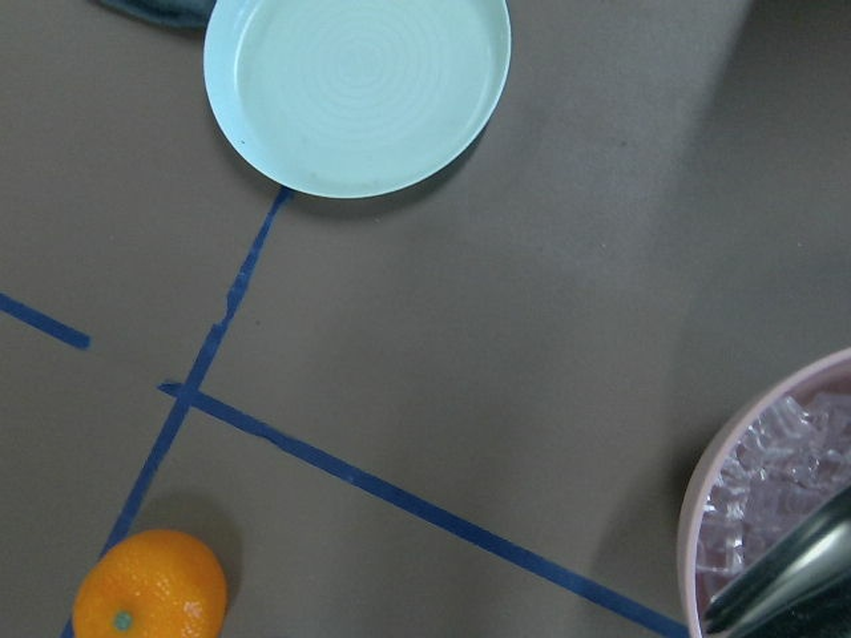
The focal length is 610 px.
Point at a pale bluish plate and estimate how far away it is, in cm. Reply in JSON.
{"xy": [347, 99], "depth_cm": 38.1}
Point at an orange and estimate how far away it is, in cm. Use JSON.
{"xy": [157, 585], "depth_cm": 30.9}
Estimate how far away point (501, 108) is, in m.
0.373
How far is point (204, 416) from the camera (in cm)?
36.8
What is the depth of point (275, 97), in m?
0.385
